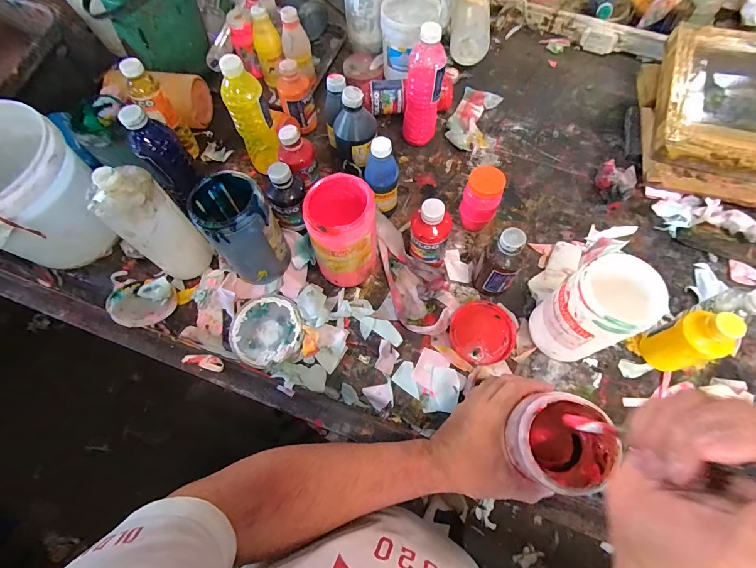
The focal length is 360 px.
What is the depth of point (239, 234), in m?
0.50
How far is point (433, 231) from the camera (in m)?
0.53
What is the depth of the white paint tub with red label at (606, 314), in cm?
47.7
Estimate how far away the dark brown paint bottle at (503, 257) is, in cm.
53.8
